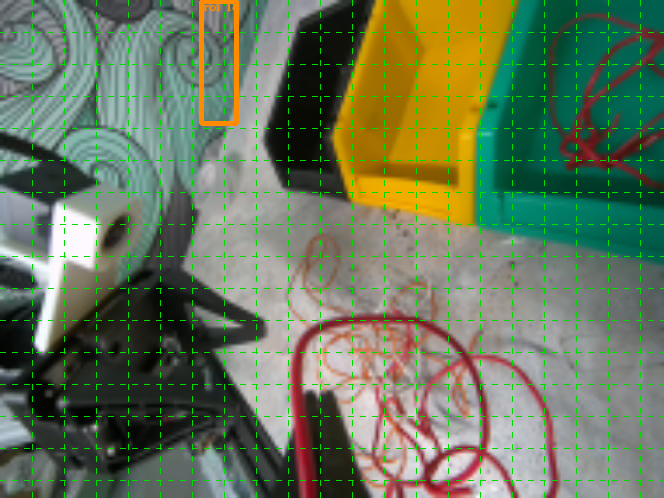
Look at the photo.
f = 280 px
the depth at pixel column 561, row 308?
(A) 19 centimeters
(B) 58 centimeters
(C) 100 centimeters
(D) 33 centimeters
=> (A) 19 centimeters
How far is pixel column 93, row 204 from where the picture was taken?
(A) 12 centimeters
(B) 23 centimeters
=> (A) 12 centimeters
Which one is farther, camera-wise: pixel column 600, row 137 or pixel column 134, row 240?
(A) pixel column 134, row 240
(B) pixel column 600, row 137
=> (B) pixel column 600, row 137
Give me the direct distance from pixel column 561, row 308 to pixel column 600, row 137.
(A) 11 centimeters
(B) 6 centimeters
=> (A) 11 centimeters
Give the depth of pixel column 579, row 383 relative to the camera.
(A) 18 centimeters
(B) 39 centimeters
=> (A) 18 centimeters
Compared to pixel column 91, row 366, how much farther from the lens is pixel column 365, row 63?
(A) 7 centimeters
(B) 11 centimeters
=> (B) 11 centimeters
